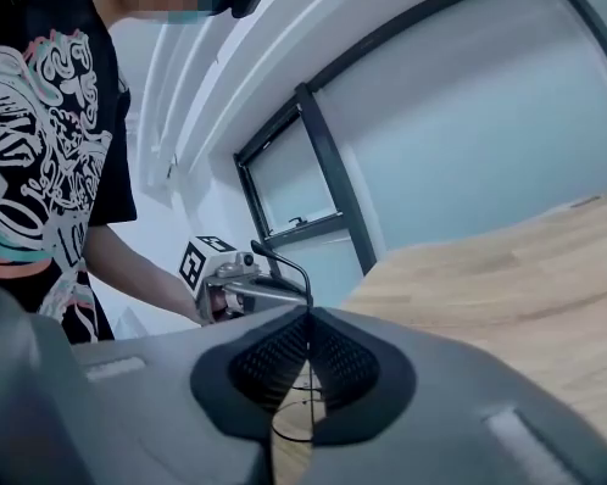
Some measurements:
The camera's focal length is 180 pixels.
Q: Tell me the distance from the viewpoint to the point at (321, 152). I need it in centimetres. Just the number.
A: 100.7
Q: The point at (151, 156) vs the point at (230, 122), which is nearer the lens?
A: point at (230, 122)
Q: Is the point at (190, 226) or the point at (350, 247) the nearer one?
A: point at (350, 247)
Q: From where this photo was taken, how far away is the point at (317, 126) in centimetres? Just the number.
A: 96.1
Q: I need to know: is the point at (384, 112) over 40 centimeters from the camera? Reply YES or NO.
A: YES
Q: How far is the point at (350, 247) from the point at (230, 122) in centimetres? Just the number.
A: 121.9
